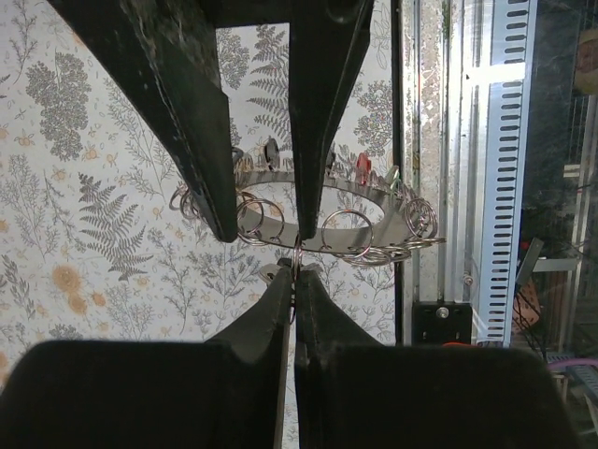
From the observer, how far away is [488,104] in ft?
1.25

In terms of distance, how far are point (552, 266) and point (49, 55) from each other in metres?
0.65

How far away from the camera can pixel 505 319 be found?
443mm

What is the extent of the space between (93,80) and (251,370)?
50.4 cm

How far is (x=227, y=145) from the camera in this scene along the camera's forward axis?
0.13 meters

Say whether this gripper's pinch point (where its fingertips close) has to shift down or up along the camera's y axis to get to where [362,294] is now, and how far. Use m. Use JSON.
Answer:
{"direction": "down", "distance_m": 0.064}

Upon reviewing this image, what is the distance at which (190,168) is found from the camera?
107 millimetres

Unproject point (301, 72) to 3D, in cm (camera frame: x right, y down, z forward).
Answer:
(0.0, -3.7, 8.6)

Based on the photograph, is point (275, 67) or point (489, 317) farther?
point (489, 317)

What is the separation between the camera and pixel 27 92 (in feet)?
1.49

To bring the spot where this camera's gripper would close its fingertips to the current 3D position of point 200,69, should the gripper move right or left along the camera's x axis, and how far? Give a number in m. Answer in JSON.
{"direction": "left", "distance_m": 0.026}

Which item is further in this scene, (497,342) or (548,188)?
(497,342)

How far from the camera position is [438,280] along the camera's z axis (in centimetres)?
44.2

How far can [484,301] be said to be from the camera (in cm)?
44.0

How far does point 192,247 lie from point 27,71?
0.30m

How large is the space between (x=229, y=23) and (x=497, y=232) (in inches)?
15.36

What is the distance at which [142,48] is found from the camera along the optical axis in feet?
0.27

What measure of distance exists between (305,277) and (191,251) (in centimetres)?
38.3

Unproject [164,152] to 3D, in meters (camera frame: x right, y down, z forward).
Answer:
(-0.169, -0.096, 0.449)

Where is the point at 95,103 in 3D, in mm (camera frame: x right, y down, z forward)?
(-254, -156, 445)

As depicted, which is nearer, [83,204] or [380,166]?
[380,166]

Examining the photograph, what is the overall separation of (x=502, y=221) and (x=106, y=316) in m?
0.55

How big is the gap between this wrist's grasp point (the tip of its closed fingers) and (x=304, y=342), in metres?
0.07

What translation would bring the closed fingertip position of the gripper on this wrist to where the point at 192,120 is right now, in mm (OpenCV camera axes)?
(-26, -49, -49)

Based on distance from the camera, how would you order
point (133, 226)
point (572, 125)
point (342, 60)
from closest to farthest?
1. point (342, 60)
2. point (572, 125)
3. point (133, 226)

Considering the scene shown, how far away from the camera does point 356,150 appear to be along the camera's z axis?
0.41m

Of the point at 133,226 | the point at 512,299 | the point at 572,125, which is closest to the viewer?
the point at 572,125
